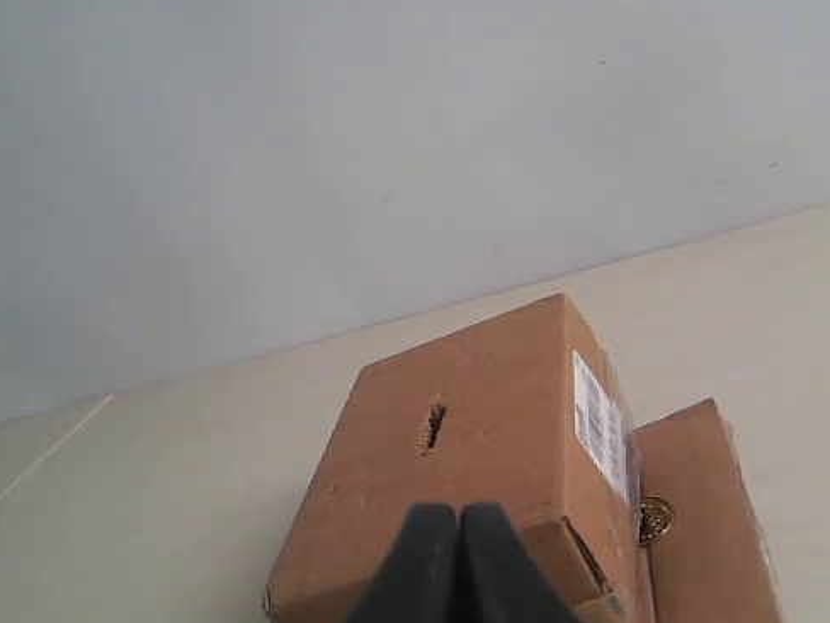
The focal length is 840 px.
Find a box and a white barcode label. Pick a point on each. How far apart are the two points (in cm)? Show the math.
Box: pixel (502, 409), depth ≈ 37.6 cm
White barcode label: pixel (601, 426), depth ≈ 38.4 cm
Gap in the image plane ≈ 4.6 cm
Depth gap = 38.4 - 37.6 = 0.8 cm
Straight-line distance = sqrt(gap in the image plane^2 + depth gap^2) = sqrt(4.6^2 + 0.8^2) = 4.7 cm
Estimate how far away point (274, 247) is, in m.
0.80
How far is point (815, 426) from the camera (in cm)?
43.2
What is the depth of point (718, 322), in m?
0.56
